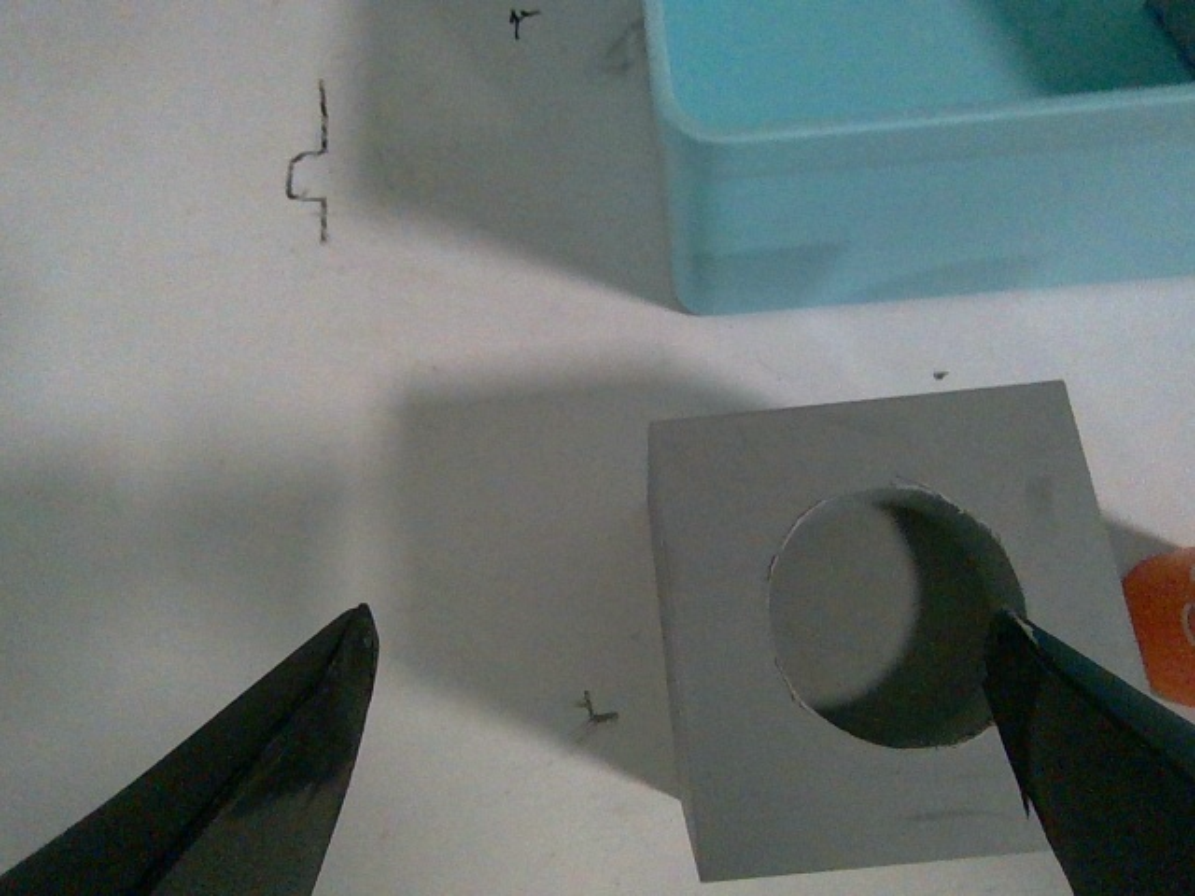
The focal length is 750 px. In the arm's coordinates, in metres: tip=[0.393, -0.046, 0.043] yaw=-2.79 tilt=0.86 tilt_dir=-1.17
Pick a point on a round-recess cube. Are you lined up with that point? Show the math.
Round-recess cube: at (731, 560)
Going straight down, the gripper lands at: (642, 673)
Offset right in the image: about 0.016 m
Offset up in the image: about 0.017 m
Image right, in the arm's axes = (cos(yaw), sin(yaw)) = (cos(-2.79), sin(-2.79)) = (-0.939, -0.344)
Image up, in the arm's axes = (-sin(yaw), cos(yaw)) = (0.344, -0.939)
Move = offset right * image right + offset up * image up = 0.016 * (-0.939, -0.344) + 0.017 * (0.344, -0.939) = (-0.009, -0.021) m
Goal = tip + move = (0.393, -0.046) + (-0.009, -0.021) = (0.384, -0.067) m
Distance to move = sqrt((-0.009)^2 + (-0.021)^2) = 0.023 m
Lined up (within 0.02 m)? 0.023 >= 0.02, so no
